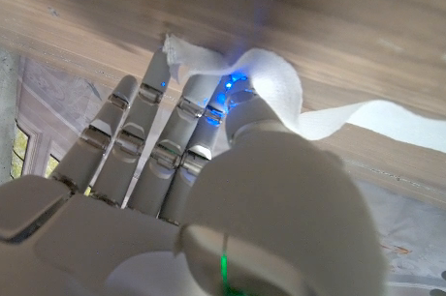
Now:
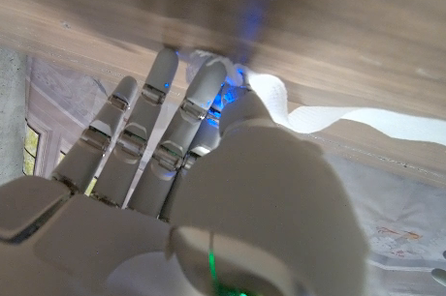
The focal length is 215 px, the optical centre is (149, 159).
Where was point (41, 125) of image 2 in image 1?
[31, 127]
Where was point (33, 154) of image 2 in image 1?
[21, 156]
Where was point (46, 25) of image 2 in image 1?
[32, 13]
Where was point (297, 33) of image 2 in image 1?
[308, 8]
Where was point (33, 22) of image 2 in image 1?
[19, 10]
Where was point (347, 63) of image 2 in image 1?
[362, 49]
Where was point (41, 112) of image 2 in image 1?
[32, 114]
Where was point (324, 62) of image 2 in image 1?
[335, 49]
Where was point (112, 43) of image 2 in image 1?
[103, 34]
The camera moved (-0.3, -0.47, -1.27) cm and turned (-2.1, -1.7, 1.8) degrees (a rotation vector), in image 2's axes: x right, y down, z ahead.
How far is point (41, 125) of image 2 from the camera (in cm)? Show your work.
In image 1: (31, 127)
Lens distortion: small
With the camera's turn undone = (31, 127) rotated by (2.1, 1.7, -1.8) degrees = (37, 123)
Disparity in x = 37 − 41 = -4 px, too small to triangulate
Estimated depth ≈ 68.3 cm
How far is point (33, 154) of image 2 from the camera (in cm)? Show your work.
In image 1: (21, 156)
Lens distortion: small
With the camera's turn undone = (21, 156) rotated by (2.1, 1.7, -1.8) degrees = (29, 152)
Disparity in x = 29 − 33 = -4 px, too small to triangulate
Estimated depth ≈ 71.2 cm
